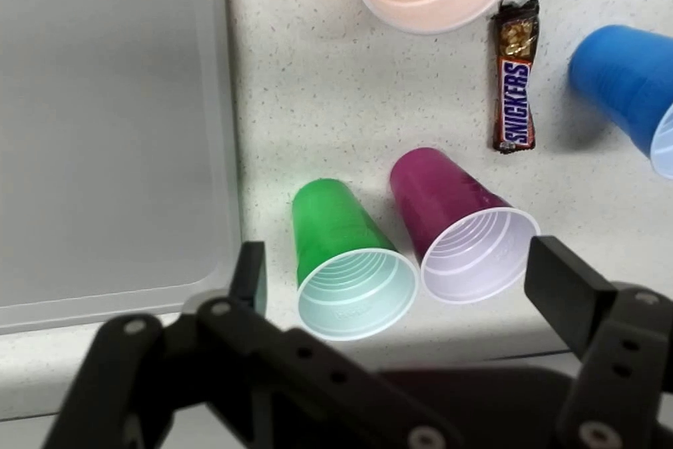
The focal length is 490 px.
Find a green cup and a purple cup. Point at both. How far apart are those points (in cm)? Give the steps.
Green cup: pixel (358, 278), depth ≈ 40.9 cm
Purple cup: pixel (468, 258), depth ≈ 40.2 cm
Offset across the image ≈ 9.2 cm
Depth offset = 40.9 - 40.2 = 0.7 cm
Total distance = √(offset across the image² + depth offset²) = √(9.2² + 0.7²) = 9.2 cm
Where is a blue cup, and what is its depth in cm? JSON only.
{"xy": [651, 76], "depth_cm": 32.9}
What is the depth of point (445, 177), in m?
0.374
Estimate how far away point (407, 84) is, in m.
0.391
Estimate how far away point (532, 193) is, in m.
0.487
